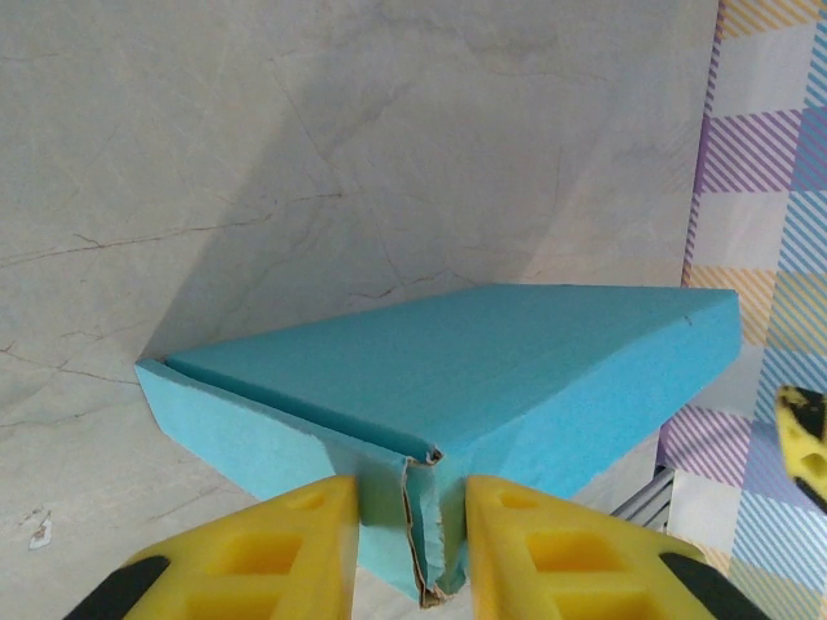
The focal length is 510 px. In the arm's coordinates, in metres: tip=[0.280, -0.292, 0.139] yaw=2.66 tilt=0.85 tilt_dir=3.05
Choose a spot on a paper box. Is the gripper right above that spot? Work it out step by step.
Paper box: at (523, 384)
Spot straight below the gripper: (410, 503)
Offset right in the image ≈ 0.040 m
Offset up in the image ≈ 0.014 m
Image right, in the arm's axes = (cos(yaw), sin(yaw)) = (cos(2.66), sin(2.66)) = (-0.886, 0.463)
Image up, in the arm's axes = (-sin(yaw), cos(yaw)) = (-0.463, -0.886)
Move = offset right × image right + offset up × image up = 0.040 × (-0.886, 0.463) + 0.014 × (-0.463, -0.886) = (-0.042, 0.006) m
Target = tip + move = (0.280, -0.292) + (-0.042, 0.006) = (0.238, -0.286) m
Length of the move = √((-0.042)² + 0.006²) = 0.042 m
Lined up (within 0.02 m)? 0.042 ≥ 0.02, so no
